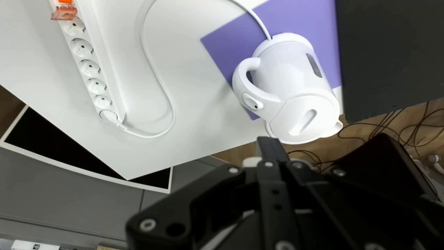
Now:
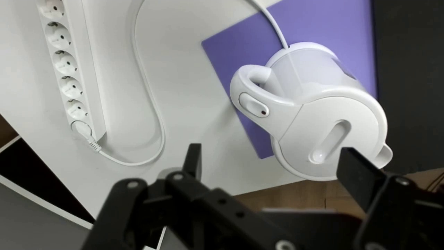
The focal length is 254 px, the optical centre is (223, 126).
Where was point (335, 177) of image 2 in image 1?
[306, 141]
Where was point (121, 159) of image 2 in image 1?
[140, 131]
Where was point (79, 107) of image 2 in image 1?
[103, 98]
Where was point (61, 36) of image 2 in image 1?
[82, 46]
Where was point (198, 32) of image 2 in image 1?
[196, 31]
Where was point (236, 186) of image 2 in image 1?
[234, 141]
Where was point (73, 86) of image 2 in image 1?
[96, 83]
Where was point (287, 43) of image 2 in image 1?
[270, 35]
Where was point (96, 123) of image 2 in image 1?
[119, 109]
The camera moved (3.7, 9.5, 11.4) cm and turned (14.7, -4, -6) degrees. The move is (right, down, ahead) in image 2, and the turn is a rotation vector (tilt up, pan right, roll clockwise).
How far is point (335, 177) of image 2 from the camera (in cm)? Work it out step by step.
In image 1: (306, 141)
Lens distortion: small
Without the rotation = (306, 141) rotated by (-14.7, 4, 6) degrees = (326, 221)
Shift in y = 221 - 177 = 44 px
Pixels from centre = 221 - 126 = 95 px
Depth = (focal length · move down - pixels from centre · move ahead) / shift = (254 · 9.5 - 95 · 11.4) / 44 = (2413 - 1083) / 44 = 1330 / 44 = 30.2 cm
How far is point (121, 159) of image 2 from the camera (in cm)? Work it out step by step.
In image 1: (140, 131)
Lens distortion: small
Without the rotation = (140, 131) rotated by (-14.7, 4, 6) degrees = (153, 189)
Shift in x = 153 - 121 = 32 px
Pixels from centre = 153 - 223 = -70 px
Depth = (focal length · move right - pixels from centre · move ahead) / shift = (254 · 3.7 - (-70) · 11.4) / 32 = (939.8 - (-798)) / 32 = 1737.8 / 32 = 54.3 cm
